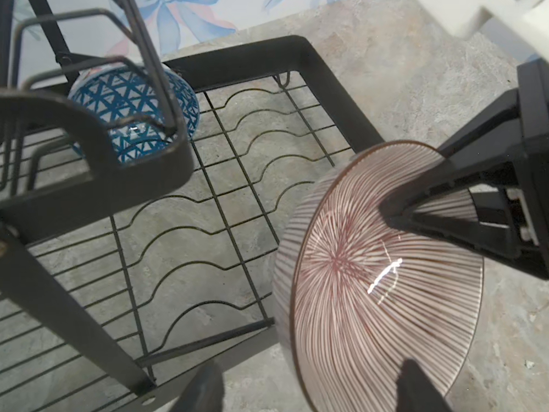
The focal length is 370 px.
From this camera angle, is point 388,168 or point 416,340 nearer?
point 388,168

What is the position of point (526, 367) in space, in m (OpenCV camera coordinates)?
(0.227, 0.134, 0.324)

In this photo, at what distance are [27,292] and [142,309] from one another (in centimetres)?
22.6

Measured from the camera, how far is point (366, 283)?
19.8 centimetres

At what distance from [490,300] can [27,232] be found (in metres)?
0.381

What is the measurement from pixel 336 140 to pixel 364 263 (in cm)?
25.7

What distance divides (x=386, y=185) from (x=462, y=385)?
0.229 metres

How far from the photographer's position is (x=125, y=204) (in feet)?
0.365

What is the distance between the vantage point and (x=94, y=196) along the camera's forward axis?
0.341 feet

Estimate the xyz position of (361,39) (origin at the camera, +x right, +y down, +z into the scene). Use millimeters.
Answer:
(137, -244, 547)

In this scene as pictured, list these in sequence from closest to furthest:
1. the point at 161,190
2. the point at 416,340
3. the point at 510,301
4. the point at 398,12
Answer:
the point at 161,190
the point at 416,340
the point at 510,301
the point at 398,12

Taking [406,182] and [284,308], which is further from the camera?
[406,182]

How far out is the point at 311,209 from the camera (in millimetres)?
146

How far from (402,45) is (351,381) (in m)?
0.515

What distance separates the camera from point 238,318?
334mm

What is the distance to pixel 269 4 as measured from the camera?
0.541 m

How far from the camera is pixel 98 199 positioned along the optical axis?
0.105 m

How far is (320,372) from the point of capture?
0.169m

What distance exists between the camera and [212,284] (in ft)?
1.136

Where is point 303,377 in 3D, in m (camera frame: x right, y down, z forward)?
(0.012, 0.062, 0.152)

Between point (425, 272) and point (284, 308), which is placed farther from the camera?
point (425, 272)

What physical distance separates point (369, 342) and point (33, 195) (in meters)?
0.157

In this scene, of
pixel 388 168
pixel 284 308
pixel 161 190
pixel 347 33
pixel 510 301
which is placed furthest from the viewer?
pixel 347 33
